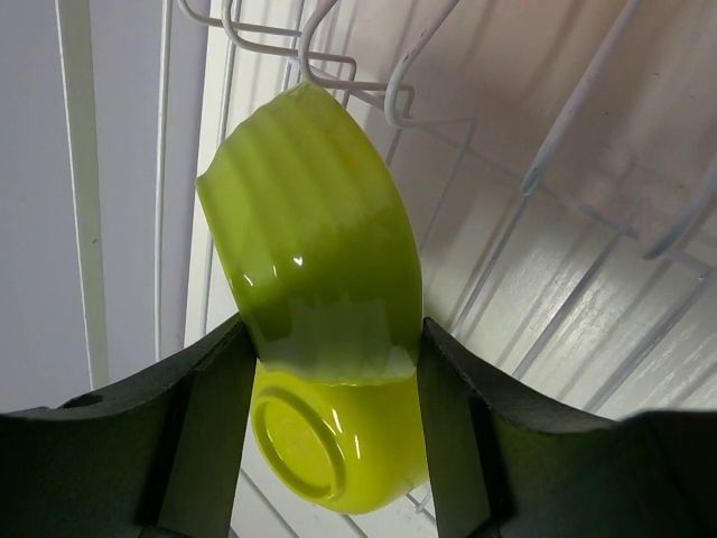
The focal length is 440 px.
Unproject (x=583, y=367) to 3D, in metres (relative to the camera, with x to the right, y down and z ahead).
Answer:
(0.095, 0.040, 0.183)

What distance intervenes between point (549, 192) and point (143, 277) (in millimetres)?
308

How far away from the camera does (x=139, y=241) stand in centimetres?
32.8

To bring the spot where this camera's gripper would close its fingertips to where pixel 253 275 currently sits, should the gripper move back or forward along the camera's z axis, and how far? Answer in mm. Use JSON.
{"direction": "back", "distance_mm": 31}

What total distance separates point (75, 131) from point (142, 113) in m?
0.119

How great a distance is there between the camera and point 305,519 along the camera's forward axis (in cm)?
37.5

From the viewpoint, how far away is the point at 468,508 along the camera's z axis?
8.0 cm

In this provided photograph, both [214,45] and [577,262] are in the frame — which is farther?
[214,45]

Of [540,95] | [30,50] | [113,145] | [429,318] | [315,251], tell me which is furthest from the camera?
[113,145]

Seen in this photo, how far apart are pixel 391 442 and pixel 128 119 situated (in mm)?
245

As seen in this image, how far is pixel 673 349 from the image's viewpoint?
0.523ft

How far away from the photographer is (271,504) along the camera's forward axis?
16.13 inches

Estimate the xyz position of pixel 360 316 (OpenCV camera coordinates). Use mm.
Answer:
(1, 12, 122)

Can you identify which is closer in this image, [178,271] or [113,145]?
[113,145]

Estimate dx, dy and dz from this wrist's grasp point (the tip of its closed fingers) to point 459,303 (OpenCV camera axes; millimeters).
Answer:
(56, -3, 63)

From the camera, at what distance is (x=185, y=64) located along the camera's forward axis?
27.8cm

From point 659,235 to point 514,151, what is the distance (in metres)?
0.060

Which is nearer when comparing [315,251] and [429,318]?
[315,251]

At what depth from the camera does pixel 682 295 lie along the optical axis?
153 mm

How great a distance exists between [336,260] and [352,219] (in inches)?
0.46

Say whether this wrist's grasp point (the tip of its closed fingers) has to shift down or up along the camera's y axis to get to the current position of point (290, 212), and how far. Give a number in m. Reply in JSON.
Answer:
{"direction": "up", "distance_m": 0.033}

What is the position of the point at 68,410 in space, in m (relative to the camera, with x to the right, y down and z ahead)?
(-0.045, 0.021, 0.067)

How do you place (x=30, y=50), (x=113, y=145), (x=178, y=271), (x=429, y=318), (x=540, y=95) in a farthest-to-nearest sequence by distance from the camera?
(x=178, y=271) → (x=113, y=145) → (x=30, y=50) → (x=540, y=95) → (x=429, y=318)

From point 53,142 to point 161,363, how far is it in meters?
0.218

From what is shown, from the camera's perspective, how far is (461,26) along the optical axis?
0.175 m

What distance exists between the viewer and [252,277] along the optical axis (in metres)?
0.118

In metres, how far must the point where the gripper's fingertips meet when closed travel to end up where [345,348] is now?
0.024
